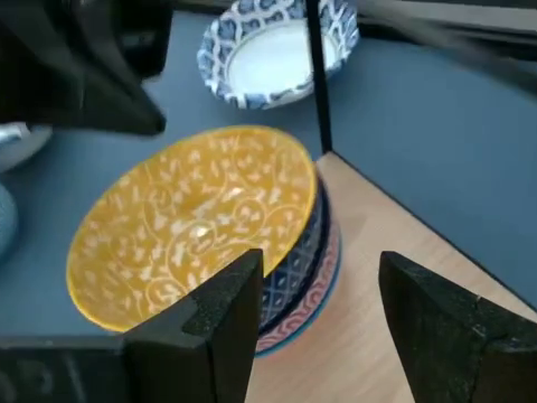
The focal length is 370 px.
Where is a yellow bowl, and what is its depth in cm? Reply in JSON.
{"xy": [214, 200], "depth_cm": 21.7}
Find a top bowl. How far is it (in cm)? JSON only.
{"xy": [254, 52], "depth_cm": 44.1}
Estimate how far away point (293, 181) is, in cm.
18.6
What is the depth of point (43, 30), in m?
0.169
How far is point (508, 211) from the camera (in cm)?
28.7
